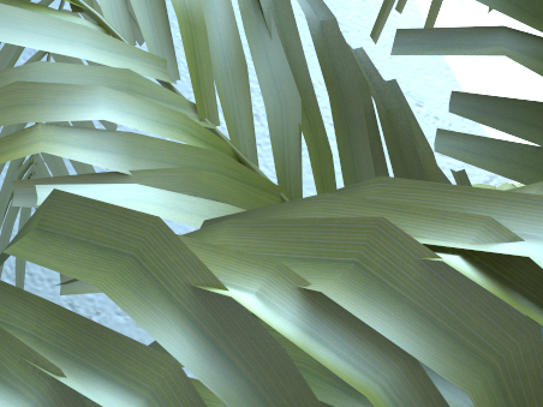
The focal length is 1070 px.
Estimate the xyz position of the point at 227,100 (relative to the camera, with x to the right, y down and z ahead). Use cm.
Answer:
(-1, -3, 35)

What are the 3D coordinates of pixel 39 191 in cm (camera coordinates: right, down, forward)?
(-7, 0, 30)

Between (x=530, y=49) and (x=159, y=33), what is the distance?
12 cm

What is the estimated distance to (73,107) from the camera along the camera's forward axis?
316 millimetres

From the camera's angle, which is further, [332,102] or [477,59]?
[477,59]

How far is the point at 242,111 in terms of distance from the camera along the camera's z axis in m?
0.35

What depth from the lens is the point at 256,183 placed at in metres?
0.34

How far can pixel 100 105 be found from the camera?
0.32 m

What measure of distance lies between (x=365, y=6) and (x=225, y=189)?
1.02 meters

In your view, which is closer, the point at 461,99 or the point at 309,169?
the point at 461,99

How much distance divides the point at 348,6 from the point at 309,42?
0.10 meters

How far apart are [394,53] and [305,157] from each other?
0.80 metres

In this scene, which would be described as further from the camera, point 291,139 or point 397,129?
point 397,129

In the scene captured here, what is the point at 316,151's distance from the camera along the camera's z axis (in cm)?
35

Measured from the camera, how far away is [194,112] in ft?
1.12

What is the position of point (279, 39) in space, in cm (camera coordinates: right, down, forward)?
(0, -6, 36)

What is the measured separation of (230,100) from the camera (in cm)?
35

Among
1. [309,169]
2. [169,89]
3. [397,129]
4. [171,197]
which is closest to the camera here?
[171,197]

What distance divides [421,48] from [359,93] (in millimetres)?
38

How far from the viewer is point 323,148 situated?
1.16ft

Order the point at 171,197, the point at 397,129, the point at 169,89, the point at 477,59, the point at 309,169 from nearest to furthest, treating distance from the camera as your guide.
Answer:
the point at 171,197, the point at 169,89, the point at 397,129, the point at 309,169, the point at 477,59

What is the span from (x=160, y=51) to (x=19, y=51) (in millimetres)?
343

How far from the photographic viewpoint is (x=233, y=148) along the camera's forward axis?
346 millimetres
